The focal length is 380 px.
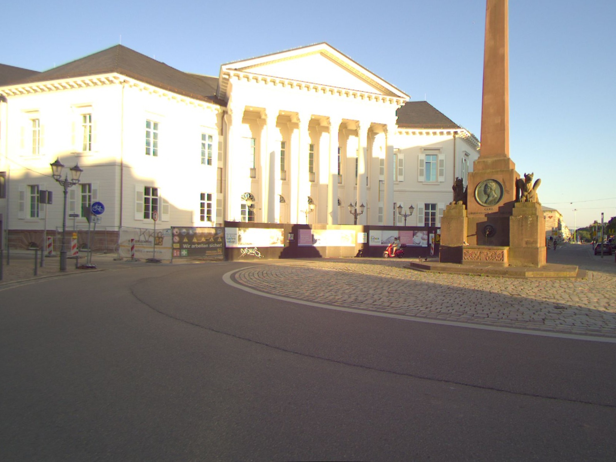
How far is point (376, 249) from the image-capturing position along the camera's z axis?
31.5 m

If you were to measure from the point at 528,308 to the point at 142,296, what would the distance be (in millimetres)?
8161

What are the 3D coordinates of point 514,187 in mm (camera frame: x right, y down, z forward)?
(8438, -1699, 15059)

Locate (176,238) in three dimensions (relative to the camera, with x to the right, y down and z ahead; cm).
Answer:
(-775, 46, 2293)

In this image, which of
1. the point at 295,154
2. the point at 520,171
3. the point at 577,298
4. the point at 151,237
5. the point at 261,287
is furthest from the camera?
the point at 295,154

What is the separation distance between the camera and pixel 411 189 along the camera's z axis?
41.6 m

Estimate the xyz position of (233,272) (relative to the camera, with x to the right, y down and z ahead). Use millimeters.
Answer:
(-2729, 1487, 14248)

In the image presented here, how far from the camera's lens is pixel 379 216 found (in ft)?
136

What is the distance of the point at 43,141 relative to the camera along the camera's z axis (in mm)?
32166

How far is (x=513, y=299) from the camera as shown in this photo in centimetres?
780

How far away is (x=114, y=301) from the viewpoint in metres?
8.16

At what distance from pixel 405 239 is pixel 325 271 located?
62.9 ft

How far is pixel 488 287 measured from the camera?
378 inches

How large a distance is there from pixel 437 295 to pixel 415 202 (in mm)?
34638

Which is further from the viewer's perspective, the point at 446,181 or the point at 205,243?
the point at 446,181

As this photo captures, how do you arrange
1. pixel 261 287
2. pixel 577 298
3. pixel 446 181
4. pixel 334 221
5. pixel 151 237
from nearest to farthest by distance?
pixel 577 298
pixel 261 287
pixel 151 237
pixel 334 221
pixel 446 181

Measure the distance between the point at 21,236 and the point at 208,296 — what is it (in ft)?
106

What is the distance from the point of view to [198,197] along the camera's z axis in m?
35.3

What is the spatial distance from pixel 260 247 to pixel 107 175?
13.4m

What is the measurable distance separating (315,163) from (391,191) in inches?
370

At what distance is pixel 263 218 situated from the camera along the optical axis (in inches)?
1320

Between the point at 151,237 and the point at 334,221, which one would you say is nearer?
the point at 151,237

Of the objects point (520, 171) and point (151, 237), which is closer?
point (520, 171)
